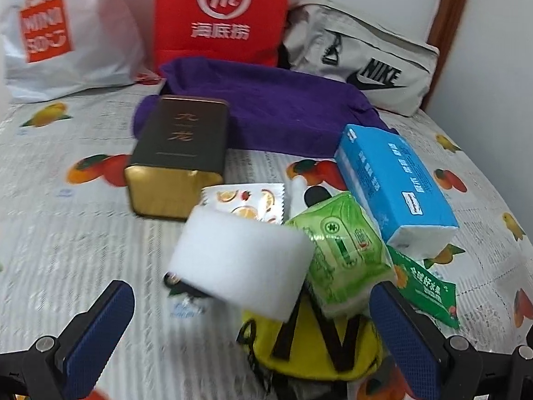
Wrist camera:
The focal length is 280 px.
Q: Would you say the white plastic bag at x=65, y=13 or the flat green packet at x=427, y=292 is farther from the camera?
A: It would be the white plastic bag.
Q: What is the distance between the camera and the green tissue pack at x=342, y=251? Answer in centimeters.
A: Somewhere near 17.1 cm.
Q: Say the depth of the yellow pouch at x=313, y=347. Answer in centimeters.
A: It's roughly 16.6 cm from the lens.
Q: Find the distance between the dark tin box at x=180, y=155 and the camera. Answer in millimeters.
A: Somewhere near 211 mm.
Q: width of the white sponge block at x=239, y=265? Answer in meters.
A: 0.050 m or so.
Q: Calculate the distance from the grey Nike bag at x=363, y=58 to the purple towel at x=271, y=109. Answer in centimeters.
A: I'd say 22.5 cm.
